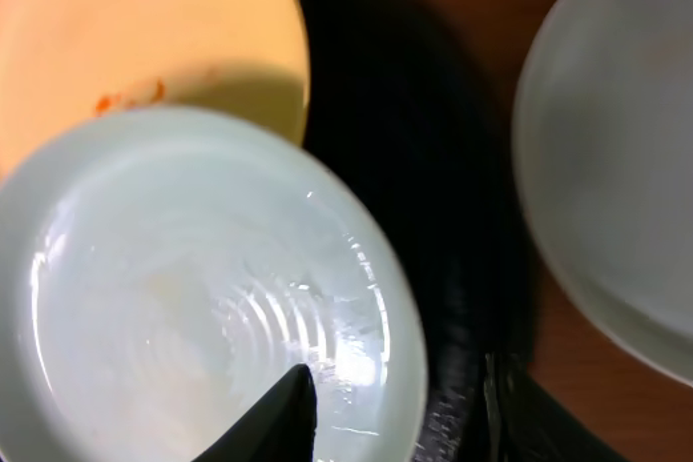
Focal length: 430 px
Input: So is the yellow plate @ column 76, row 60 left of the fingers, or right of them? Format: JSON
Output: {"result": "left"}
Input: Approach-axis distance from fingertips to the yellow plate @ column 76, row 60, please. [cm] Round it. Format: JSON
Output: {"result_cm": 15}
